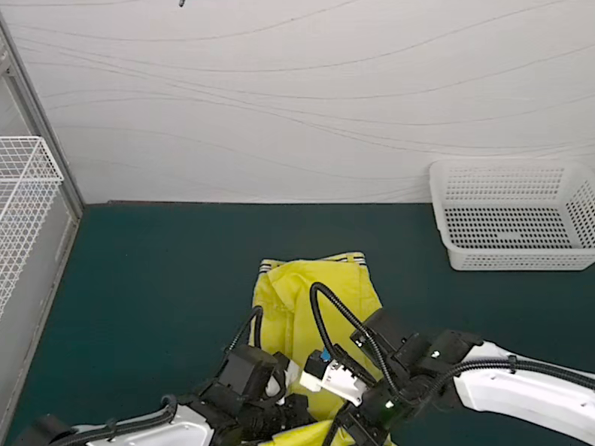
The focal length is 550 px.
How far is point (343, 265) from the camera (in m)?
1.068
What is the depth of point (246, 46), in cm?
97.6
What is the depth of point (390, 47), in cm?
98.3
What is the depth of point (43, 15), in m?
0.926
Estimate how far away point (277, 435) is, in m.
0.743
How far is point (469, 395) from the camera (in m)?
0.597
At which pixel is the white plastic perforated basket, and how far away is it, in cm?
(557, 216), 121.4 cm
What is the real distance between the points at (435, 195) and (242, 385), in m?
0.611
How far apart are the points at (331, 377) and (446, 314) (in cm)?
44.6
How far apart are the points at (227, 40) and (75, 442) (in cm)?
73.2
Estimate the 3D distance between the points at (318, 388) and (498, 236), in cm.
61.4
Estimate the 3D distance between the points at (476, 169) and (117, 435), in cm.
92.7
